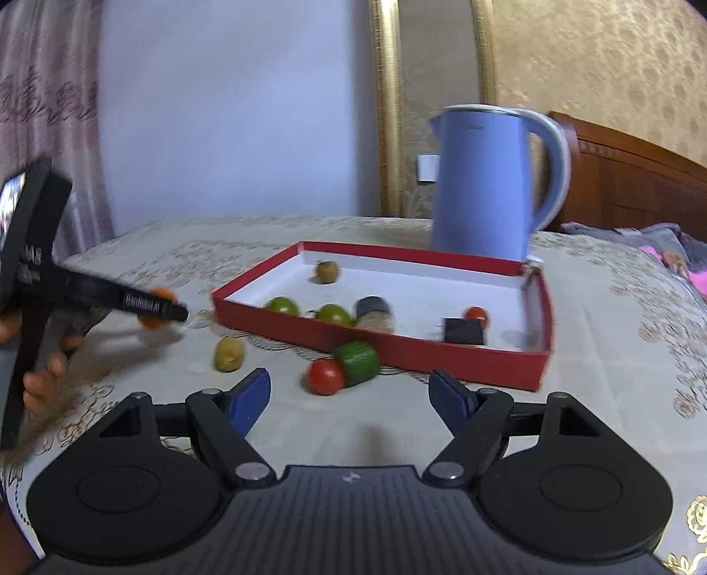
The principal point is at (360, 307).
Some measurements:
Relative to the camera, where is the blue kettle? Axes are x right, y down, z forward; units are inches.
=> (6.8, -4.7, 15.8)
camera frame is x right, y down, z forward. where is the lime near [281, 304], in inches?
=> (-2.5, 0.3, 11.9)
